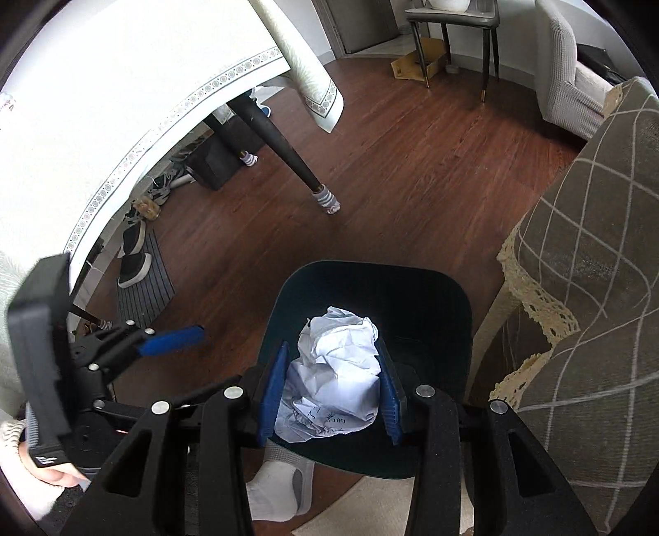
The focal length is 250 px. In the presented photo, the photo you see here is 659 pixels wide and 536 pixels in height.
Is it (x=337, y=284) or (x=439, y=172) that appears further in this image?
(x=439, y=172)

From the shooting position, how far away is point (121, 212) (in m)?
1.097

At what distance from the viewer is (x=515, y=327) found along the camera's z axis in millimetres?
321

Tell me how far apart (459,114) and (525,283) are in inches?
38.51

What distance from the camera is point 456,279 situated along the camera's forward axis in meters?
0.522

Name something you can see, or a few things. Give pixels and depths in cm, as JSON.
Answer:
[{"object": "reddish-brown wood floor", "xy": [371, 186], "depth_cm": 72.2}, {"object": "dark teal plastic waste bin", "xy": [449, 297], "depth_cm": 26.8}, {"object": "dark tapered table leg", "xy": [284, 149], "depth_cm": 51.6}]

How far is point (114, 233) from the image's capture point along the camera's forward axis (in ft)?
3.723

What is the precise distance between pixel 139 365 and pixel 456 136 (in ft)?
4.746

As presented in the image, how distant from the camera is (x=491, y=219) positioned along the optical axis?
0.551 metres

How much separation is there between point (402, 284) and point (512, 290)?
0.451 feet

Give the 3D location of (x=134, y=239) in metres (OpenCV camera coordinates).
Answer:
(-1.021, -0.204, 1.028)

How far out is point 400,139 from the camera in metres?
0.786

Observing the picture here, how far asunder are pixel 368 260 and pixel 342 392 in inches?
21.30

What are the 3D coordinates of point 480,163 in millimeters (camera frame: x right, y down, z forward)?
(481, -362, 637)

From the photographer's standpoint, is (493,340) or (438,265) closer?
(493,340)

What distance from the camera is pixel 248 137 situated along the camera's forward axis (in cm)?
92.7

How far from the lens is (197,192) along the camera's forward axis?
106.4 centimetres

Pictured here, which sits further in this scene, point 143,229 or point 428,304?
point 143,229
